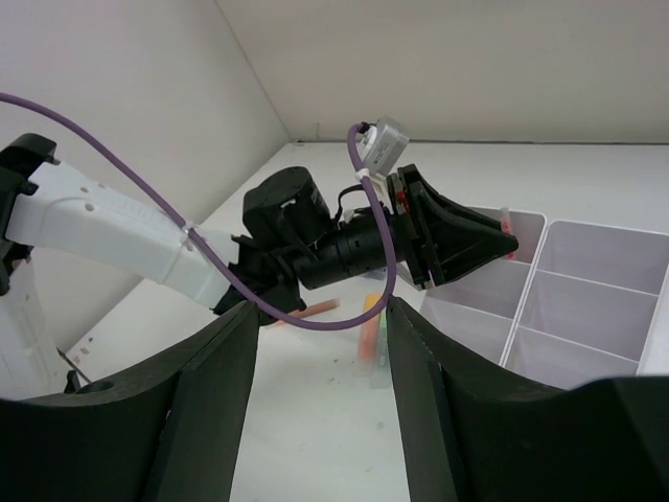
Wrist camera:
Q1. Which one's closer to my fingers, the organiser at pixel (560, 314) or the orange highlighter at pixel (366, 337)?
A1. The nearer one: the organiser.

